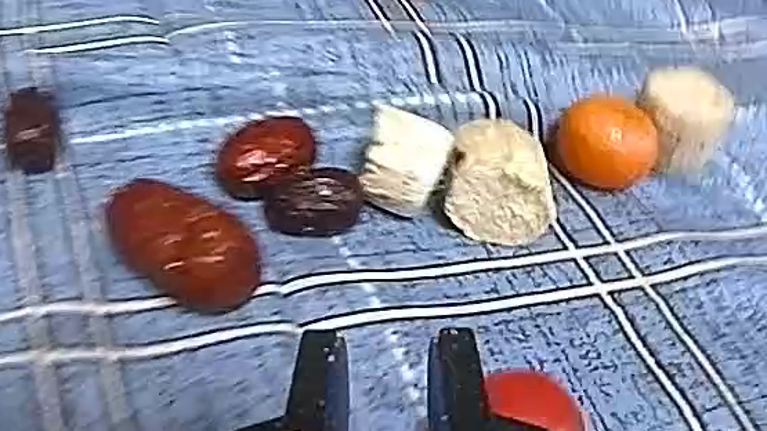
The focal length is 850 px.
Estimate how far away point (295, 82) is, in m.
0.29
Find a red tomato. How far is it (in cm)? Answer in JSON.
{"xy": [525, 395], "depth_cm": 17.0}
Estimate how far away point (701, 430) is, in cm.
20.4
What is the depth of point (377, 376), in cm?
20.1
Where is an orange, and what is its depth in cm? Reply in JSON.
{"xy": [601, 140], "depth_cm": 27.2}
